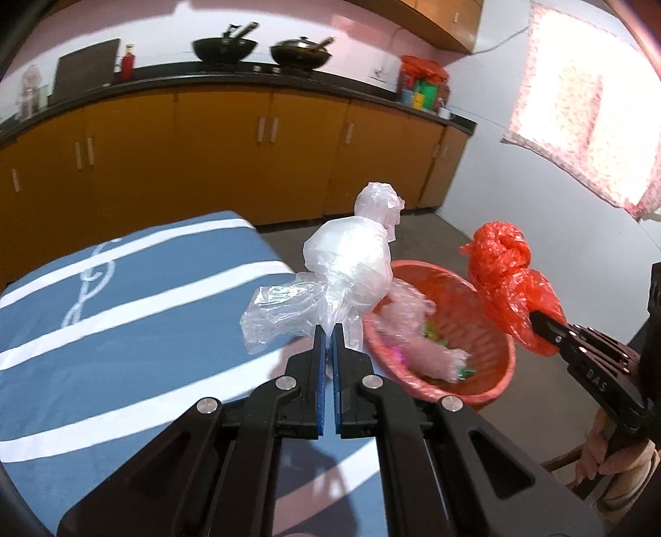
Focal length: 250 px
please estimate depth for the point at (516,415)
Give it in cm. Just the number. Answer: 71.2
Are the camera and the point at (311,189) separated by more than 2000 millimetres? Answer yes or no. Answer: no
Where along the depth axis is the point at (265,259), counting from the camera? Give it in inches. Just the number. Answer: 13.9
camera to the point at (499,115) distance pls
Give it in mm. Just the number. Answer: 1295
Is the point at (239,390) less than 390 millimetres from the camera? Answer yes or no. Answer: yes
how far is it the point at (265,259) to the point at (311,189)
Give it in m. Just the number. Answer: 0.939
